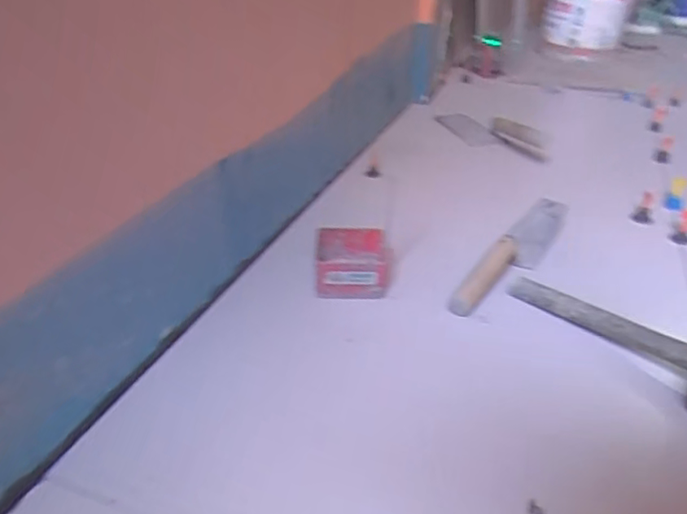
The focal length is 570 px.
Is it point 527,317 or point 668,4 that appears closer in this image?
point 527,317

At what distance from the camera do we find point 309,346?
724 millimetres

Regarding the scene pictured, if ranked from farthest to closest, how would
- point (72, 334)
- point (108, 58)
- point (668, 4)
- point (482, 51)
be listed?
point (668, 4)
point (482, 51)
point (108, 58)
point (72, 334)

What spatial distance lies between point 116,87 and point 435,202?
0.97 meters

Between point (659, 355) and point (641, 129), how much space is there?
85.9 cm

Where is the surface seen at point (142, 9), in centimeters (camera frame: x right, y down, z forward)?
(-46.6, -57.4, 131.5)

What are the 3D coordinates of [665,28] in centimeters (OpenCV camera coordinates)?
(116.3, -82.8, 205.2)

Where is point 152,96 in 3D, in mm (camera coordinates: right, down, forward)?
(-507, -427, 1510)

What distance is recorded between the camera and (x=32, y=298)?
17.69 inches

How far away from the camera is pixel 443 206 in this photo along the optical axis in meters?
1.17

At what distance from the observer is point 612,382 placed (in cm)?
68.7

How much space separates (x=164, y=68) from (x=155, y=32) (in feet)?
0.34

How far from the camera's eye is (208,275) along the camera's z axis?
0.74 metres

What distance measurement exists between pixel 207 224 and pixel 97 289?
7.70 inches

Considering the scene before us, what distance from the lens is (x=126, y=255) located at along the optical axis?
1.846ft

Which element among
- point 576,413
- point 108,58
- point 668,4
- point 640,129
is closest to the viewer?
point 576,413

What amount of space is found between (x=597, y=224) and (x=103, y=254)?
0.84m

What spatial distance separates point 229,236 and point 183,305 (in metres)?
0.12

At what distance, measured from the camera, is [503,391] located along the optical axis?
0.71m

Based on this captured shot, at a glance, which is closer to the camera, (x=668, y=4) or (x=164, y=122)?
(x=164, y=122)

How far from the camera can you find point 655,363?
26.76 inches

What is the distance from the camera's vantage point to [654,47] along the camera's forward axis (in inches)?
78.57

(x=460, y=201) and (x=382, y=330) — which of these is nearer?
(x=382, y=330)
